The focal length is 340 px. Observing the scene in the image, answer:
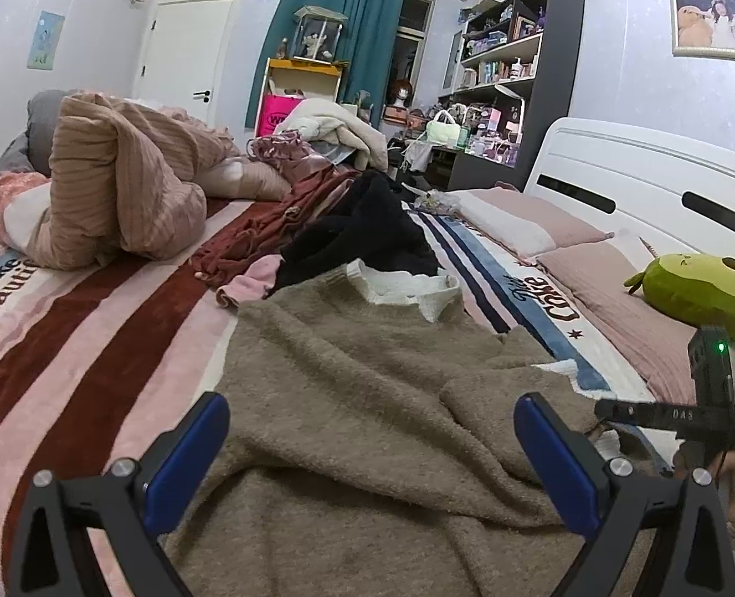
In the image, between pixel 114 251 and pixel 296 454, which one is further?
pixel 114 251

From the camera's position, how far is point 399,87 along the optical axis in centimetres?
265.5

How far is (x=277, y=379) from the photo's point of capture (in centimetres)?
27.8

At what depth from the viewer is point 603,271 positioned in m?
0.723

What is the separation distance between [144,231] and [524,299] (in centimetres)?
74.2

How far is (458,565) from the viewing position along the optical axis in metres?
0.175

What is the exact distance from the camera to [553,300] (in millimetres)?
709

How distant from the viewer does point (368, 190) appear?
413 mm

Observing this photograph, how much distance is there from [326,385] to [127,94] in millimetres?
3550

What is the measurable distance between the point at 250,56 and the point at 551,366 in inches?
127.12

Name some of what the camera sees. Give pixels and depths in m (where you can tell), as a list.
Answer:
- black garment (368,231): 0.420 m
- pink quilt (118,176): 0.351 m
- green plush toy (700,293)

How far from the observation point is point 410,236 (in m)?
0.483

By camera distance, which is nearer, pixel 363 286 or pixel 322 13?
pixel 363 286

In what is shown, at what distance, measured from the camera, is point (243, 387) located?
257 mm

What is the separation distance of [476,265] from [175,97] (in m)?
3.126

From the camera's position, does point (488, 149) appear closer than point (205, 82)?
Yes

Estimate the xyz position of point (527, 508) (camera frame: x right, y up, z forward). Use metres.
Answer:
(0.121, -0.159, 0.200)

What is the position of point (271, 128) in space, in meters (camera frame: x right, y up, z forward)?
(-0.774, 1.361, 2.407)
